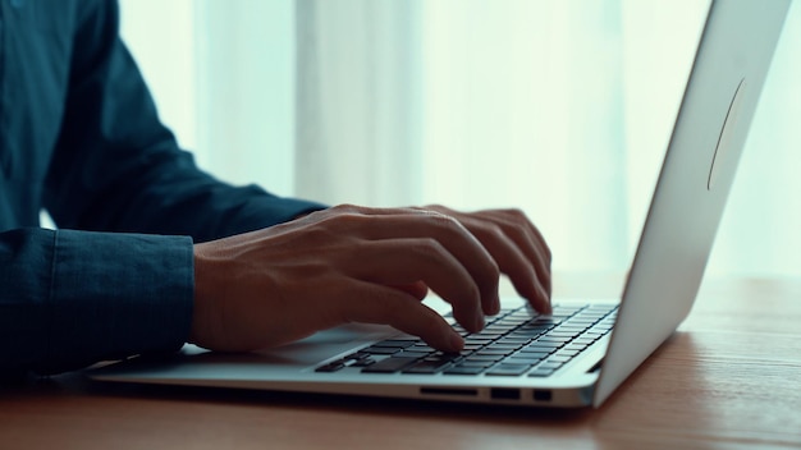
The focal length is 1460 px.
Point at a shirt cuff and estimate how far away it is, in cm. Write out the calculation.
Pixel: (117, 297)
Opposite edges: (46, 331), (193, 261)
Span in the image = √((193 − 46)² + (331 − 261)²) = 163 px
Actual span ≈ 7.5 cm
Depth = focal length × actual span / span in the image = 1460 × 7.5 / 163 = 67.2 cm
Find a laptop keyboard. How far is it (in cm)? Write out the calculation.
Pixel: (493, 345)
Opposite edges: (319, 371), (613, 325)
Span in the image = √((613 − 319)² + (371 − 325)²) = 298 px
Actual span ≈ 14.1 cm
Depth = focal length × actual span / span in the image = 1460 × 14.1 / 298 = 69.1 cm
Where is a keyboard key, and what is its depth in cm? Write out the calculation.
Pixel: (389, 364)
Opposite edges: (362, 371), (419, 359)
Span in the image = √((419 − 362)² + (371 − 359)²) = 58 px
Actual span ≈ 2.5 cm
Depth = focal length × actual span / span in the image = 1460 × 2.5 / 58 = 62.9 cm
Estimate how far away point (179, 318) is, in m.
0.68
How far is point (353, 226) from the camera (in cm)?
72.0
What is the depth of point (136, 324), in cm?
67.0
